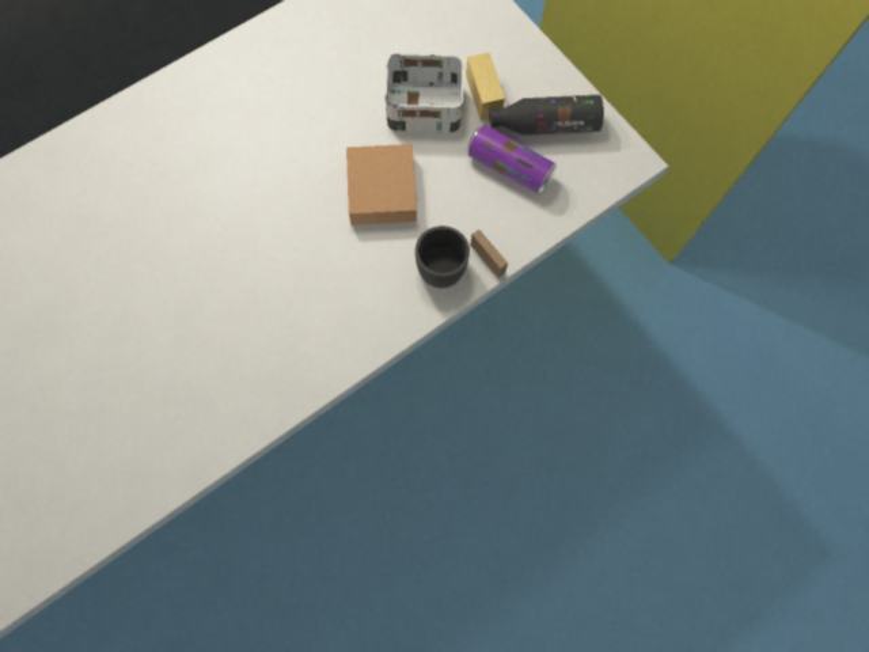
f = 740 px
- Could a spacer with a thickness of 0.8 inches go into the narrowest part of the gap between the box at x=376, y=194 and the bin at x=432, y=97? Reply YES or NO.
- YES
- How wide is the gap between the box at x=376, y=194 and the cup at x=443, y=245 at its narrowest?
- 1.8 inches
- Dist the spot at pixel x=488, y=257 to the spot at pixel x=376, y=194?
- 7.5 inches
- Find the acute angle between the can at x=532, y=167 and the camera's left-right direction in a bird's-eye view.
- 32 degrees
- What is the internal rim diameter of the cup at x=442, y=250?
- 2.7 inches
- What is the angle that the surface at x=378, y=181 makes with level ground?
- 0 degrees
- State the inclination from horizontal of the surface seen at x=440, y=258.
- 0 degrees
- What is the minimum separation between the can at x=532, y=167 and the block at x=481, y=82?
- 1.2 inches
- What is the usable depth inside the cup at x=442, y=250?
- 2.1 inches
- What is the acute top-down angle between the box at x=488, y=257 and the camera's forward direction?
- 40 degrees
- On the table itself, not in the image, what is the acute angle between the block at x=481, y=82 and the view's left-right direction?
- 75 degrees
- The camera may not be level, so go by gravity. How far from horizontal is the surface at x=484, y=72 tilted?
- 0 degrees
